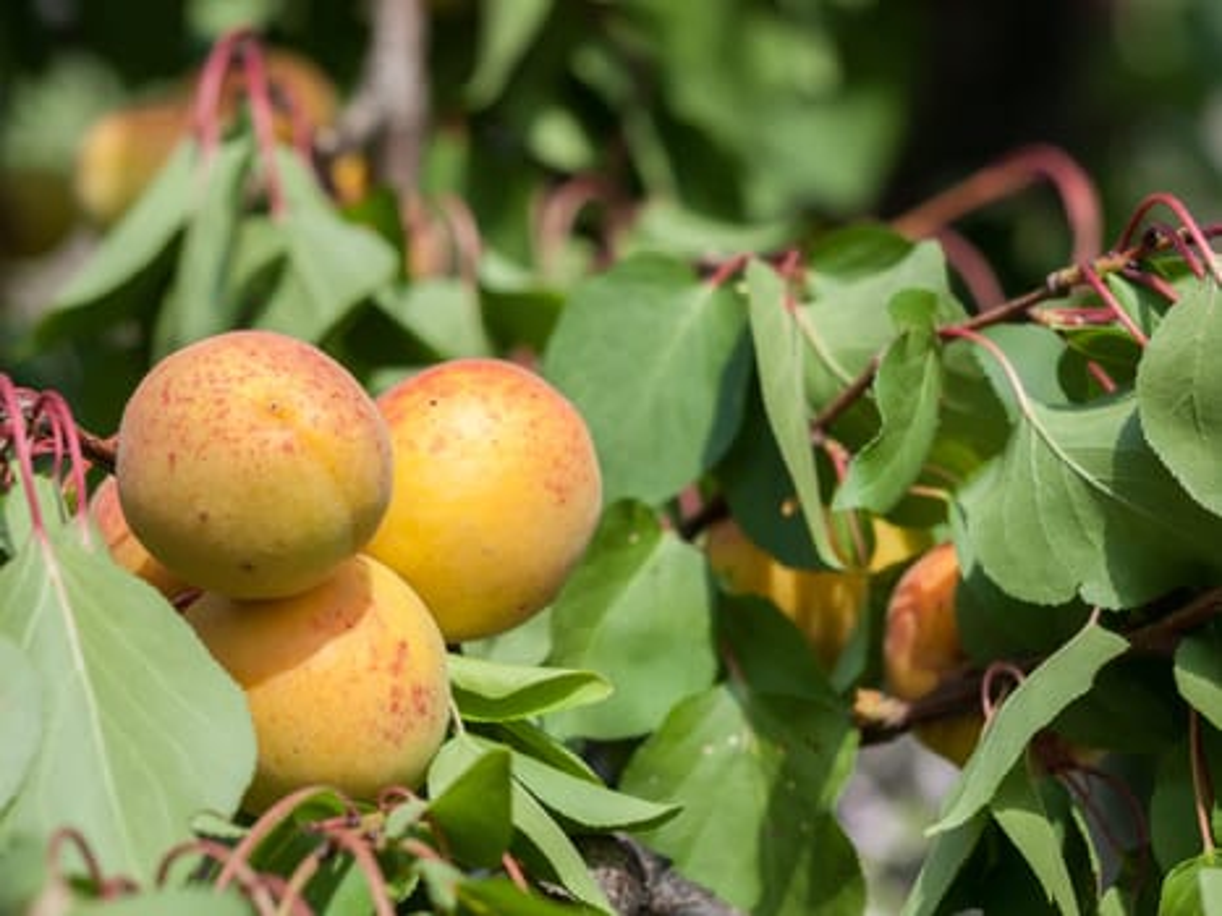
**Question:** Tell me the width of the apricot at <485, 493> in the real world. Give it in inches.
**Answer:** About 1.8 inches.

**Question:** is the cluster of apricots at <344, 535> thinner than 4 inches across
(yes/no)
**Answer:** Yes.

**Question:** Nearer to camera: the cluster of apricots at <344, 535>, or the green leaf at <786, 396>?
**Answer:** The cluster of apricots.

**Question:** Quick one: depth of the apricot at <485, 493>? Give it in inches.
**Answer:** About 23.4 inches.

